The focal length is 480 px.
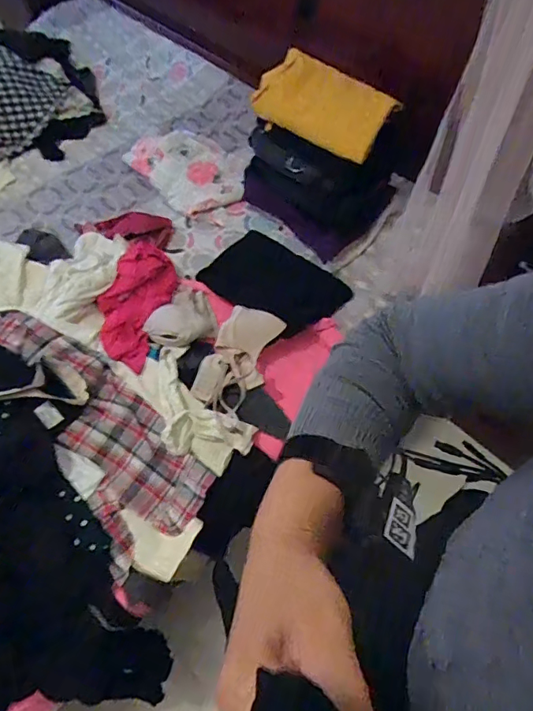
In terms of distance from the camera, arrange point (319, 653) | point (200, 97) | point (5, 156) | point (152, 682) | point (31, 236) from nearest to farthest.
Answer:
point (319, 653)
point (152, 682)
point (31, 236)
point (5, 156)
point (200, 97)

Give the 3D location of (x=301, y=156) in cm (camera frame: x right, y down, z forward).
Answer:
(7.9, -44.8, 108.0)

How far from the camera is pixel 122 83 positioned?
1759 mm

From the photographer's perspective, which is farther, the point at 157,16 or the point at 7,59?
the point at 157,16

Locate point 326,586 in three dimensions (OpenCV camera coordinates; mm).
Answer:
(28, 110, 233)

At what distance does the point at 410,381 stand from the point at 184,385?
26.74 inches

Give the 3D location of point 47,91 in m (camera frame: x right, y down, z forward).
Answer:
(-0.678, -0.819, 1.496)

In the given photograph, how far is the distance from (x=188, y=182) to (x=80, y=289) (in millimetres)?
446

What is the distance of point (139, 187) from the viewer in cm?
140.1

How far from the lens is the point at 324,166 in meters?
1.050

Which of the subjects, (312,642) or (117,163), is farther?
(117,163)

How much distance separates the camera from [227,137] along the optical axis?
1.514 m

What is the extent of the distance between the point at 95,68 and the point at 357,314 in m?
1.538

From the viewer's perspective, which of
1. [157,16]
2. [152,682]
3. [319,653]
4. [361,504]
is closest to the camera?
[319,653]

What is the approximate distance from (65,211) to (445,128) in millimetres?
1058

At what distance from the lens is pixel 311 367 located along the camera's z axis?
102.2 cm

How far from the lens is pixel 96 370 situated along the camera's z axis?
3.146ft

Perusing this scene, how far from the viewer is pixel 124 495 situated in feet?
2.883

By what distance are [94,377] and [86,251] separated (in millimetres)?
374

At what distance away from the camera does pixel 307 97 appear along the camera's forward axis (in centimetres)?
102.0

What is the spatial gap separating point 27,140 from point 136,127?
324 millimetres

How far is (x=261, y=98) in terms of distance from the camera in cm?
106.0

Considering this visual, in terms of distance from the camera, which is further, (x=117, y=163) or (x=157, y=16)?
(x=157, y=16)
